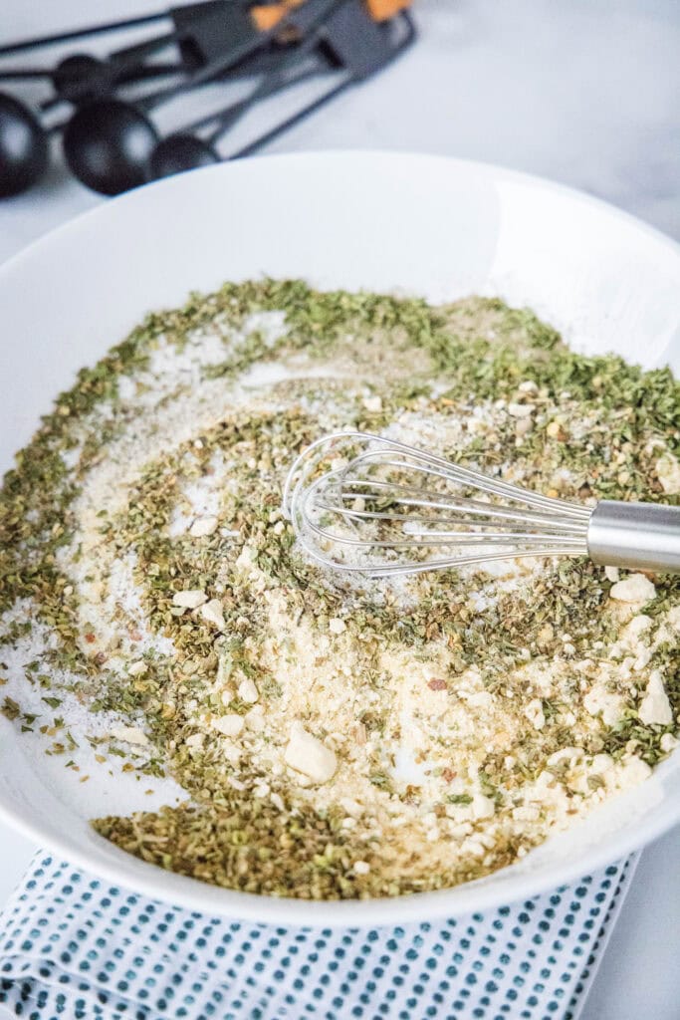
The whisk wire loop at column 418, row 510 and the black measuring spoon at column 224, row 120: distance? -> ~6.8 inches
What's the camera depth reading for the black measuring spoon at column 224, row 120? -> ~19.7 inches
How far back from the lens is the black utensil handle at column 327, row 95? -> ~20.8 inches
the depth at the whisk wire loop? -> ~16.2 inches
I want to know how far the surface at column 544, row 786 is from the camera. -> ~14.4 inches
From the camera, how far is the surface at column 405, row 82? -> ~21.3 inches
Is it more than 10 inches from the camera to the surface at column 479, row 229? Return a boolean. -> true
For the log: distance between the black utensil handle at column 327, row 95 and the surface at column 479, row 229? -> ~4.1 inches
